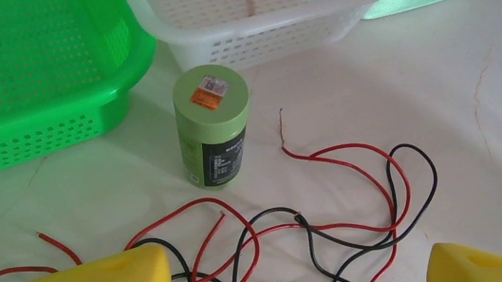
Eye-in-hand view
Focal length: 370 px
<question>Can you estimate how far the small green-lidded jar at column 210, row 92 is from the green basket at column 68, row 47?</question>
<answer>21.6 cm</answer>
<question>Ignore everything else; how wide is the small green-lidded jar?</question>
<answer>4.4 cm</answer>
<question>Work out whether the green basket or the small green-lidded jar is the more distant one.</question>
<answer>The green basket</answer>
